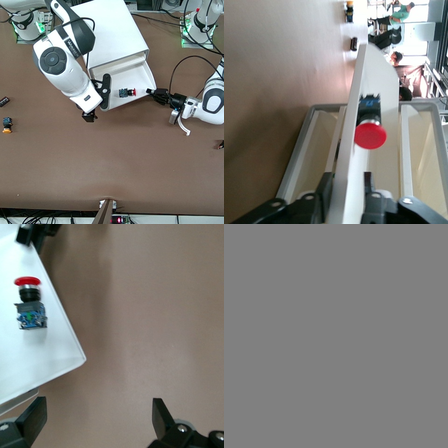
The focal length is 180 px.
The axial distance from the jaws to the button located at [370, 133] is 3.1 centimeters.
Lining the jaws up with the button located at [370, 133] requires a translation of 2.2 centimeters right and 3.9 centimeters up.
